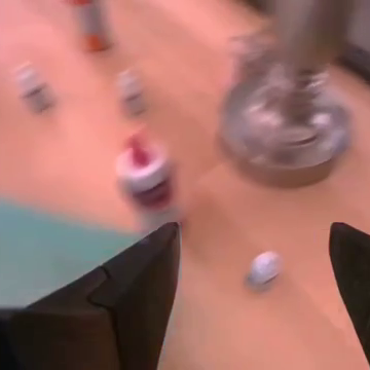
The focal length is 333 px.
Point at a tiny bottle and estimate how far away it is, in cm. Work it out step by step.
Position in the image: (262, 269)
Edge pixels: (251, 266), (277, 276)
Span in the image = sqrt((277 - 251)**2 + (276 - 266)**2) = 28 px
Real span ~ 2.0 cm
Distance = focal length * real span / span in the image = 333 * 2.0 / 28 = 23.8 cm
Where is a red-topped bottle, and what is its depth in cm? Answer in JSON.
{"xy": [146, 175], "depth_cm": 20.6}
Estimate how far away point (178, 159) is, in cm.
33.3
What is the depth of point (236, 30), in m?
0.456
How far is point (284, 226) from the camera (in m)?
0.297
